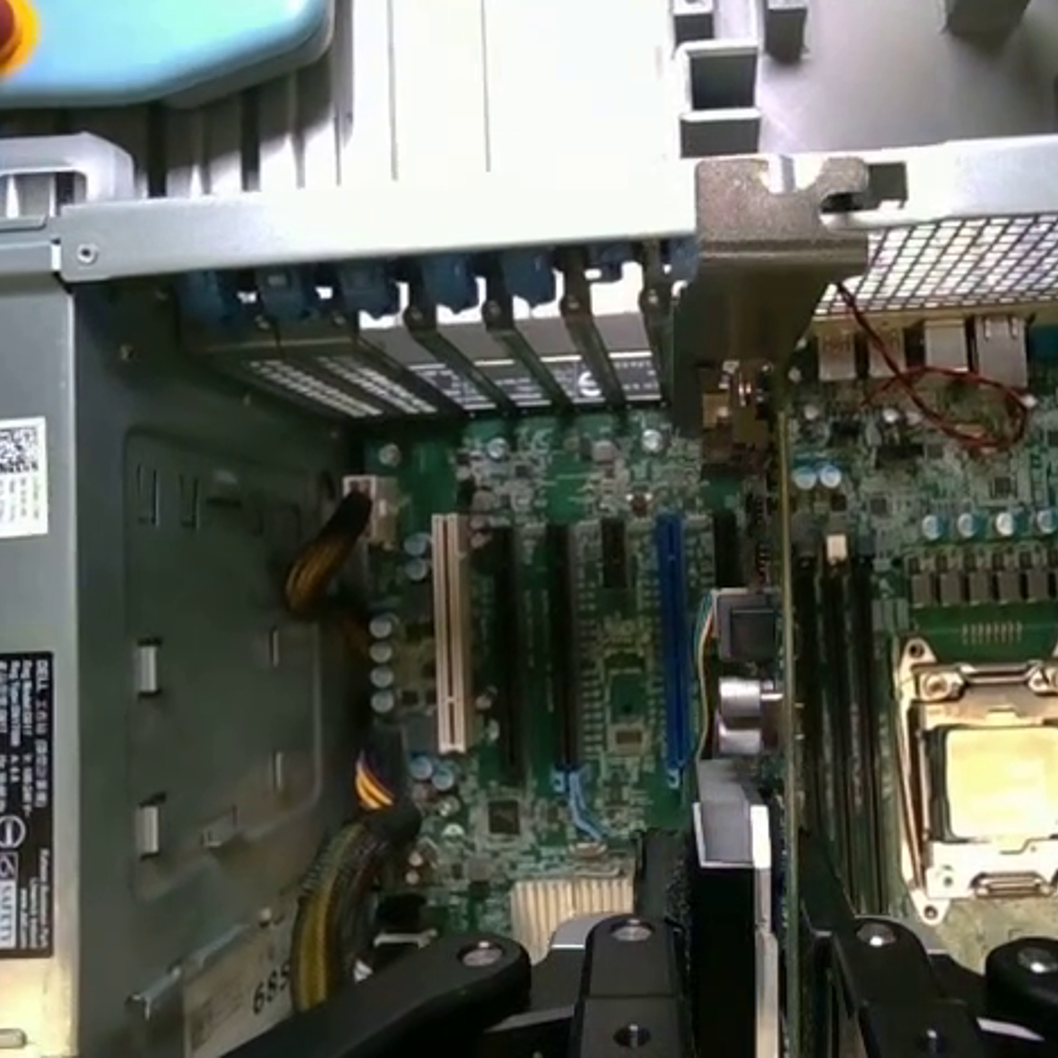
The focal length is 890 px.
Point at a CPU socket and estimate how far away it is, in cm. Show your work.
Pixel: (1009, 810)
Endpoints: (1005, 662), (1012, 893)
Span in pixels = sqrt((1012 - 1005)^2 + (893 - 662)^2) = 231 px
True span: about 8.2 cm
Distance = focal length * true span / span in pixels = 890 * 8.2 / 231 = 31.6 cm
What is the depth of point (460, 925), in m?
0.325
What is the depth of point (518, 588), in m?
0.331
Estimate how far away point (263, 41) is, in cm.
33.5
